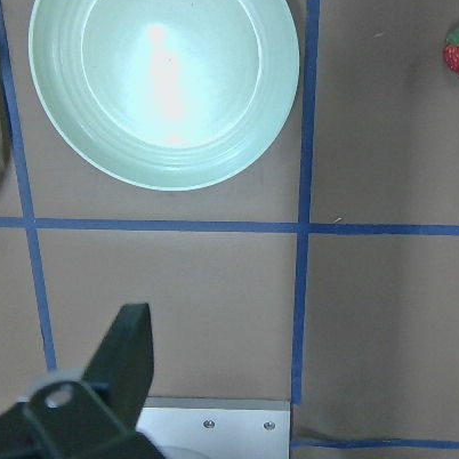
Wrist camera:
Which way and how far, on each of its three axes, should the hand travel to reach the pale mint plate located at (163, 47)?
100 mm to the left; 88 mm up; 268 mm forward
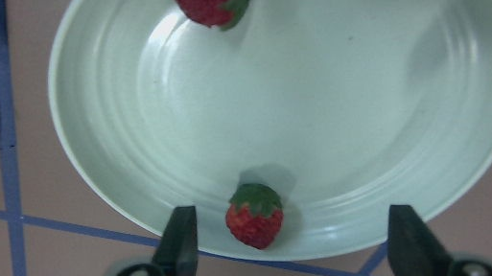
Which way and how far, on each of its three axes, should the hand travel to reach the pale mint plate located at (361, 91)?
34 mm to the right; 38 mm up; 58 mm forward
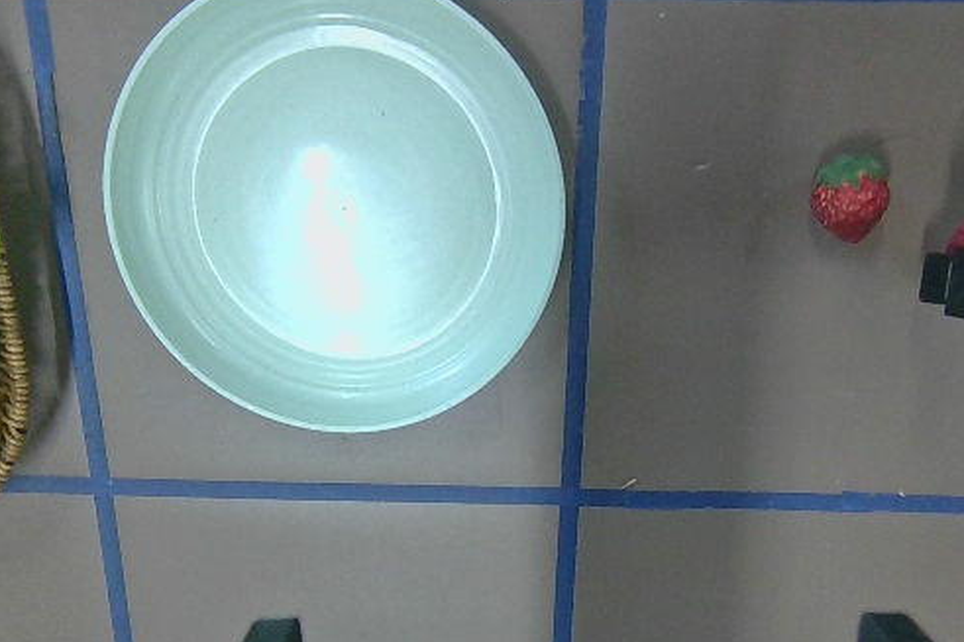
Which way and how far, on each of its three axes, should the hand travel to reach the pale mint plate located at (336, 203)?
96 mm to the left; 78 mm up; 271 mm forward
